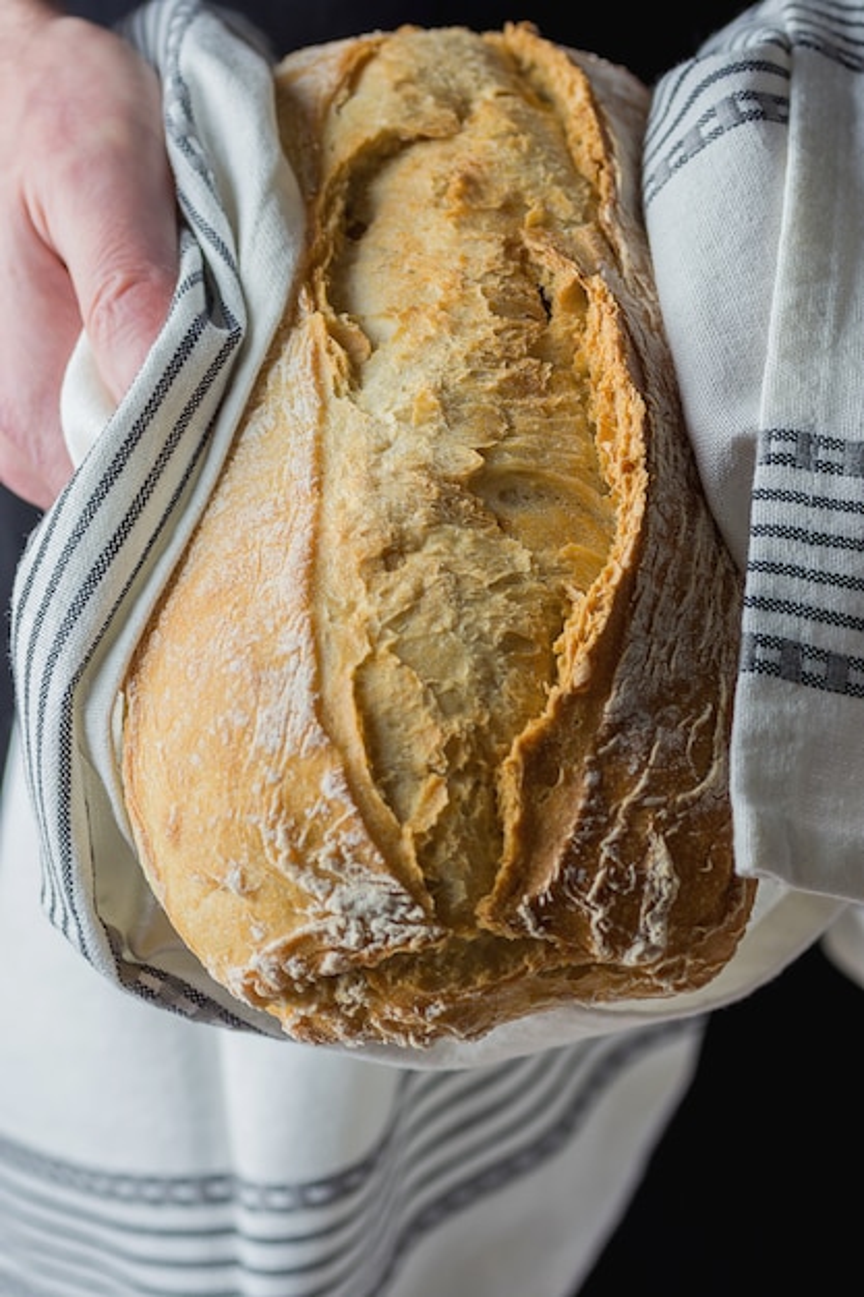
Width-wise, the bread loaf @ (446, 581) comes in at 127mm.
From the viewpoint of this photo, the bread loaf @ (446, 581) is 508mm away.
